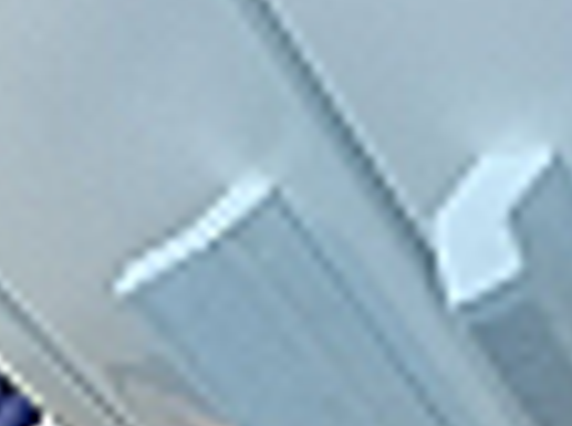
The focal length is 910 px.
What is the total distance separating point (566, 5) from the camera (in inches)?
3.93

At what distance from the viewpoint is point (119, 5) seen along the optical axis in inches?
6.66

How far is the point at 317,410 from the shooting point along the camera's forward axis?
181 mm

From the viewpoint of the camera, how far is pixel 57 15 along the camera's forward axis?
189 millimetres

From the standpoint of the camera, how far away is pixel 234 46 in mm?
153

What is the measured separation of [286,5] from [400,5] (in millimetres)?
23

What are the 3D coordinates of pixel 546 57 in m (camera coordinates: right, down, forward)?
(0.031, -0.019, 0.107)

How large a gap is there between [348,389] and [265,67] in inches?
2.66

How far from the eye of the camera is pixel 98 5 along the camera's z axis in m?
0.174

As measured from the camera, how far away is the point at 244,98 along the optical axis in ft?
0.528

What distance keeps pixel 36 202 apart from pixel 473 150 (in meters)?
0.185

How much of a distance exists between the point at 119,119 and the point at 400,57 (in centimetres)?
9.2

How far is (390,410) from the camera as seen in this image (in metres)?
0.183

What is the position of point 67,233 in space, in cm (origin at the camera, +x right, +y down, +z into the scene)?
(-6.2, 0.7, 28.6)

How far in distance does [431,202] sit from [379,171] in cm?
1.0

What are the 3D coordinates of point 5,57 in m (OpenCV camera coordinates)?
(-0.061, -0.035, 0.223)

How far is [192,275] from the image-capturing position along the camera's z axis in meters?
0.171
